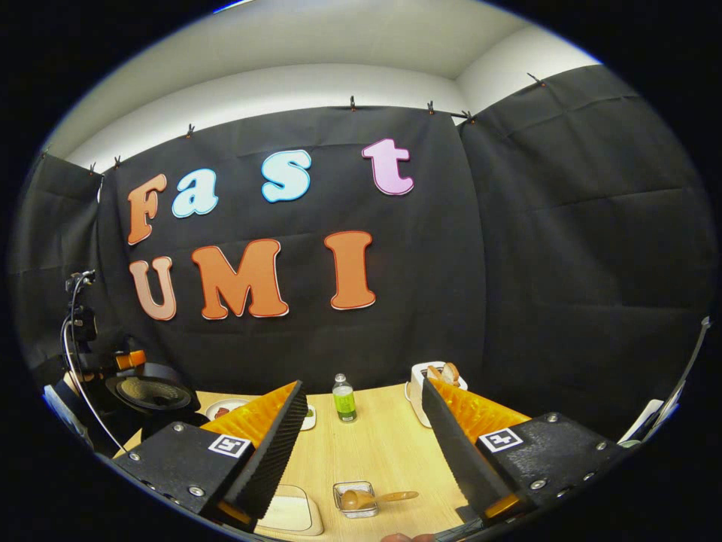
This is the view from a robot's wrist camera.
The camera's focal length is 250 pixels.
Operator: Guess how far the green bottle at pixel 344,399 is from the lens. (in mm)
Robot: I'd say 570 mm.
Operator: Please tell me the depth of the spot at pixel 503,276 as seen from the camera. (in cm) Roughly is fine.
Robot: 79 cm, roughly.
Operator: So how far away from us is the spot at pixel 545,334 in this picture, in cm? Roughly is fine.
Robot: 59 cm, roughly.
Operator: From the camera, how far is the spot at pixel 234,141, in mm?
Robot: It's 718 mm away.
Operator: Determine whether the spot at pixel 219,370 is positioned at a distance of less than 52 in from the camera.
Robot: Yes
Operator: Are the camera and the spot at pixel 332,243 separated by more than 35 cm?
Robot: Yes
